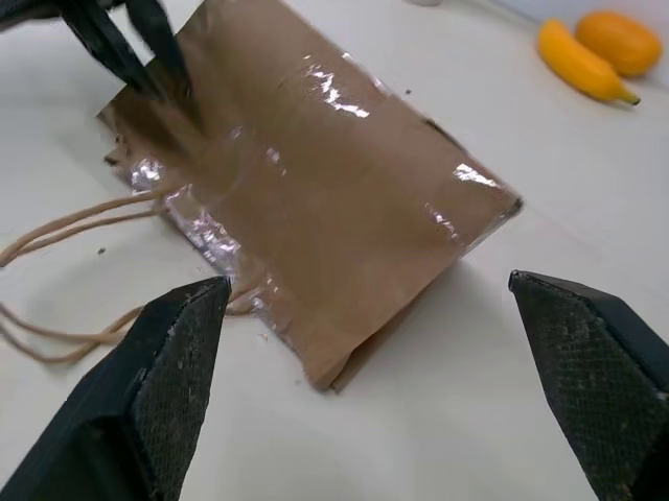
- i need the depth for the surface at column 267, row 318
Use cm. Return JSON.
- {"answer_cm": 21.4}
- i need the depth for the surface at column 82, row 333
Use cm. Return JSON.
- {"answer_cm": 18.8}
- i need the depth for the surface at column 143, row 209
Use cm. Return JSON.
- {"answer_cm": 24.2}
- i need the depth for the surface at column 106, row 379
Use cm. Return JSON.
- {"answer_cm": 6.1}
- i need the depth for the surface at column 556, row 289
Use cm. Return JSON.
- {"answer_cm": 8.3}
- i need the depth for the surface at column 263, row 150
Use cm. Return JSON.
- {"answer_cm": 22.1}
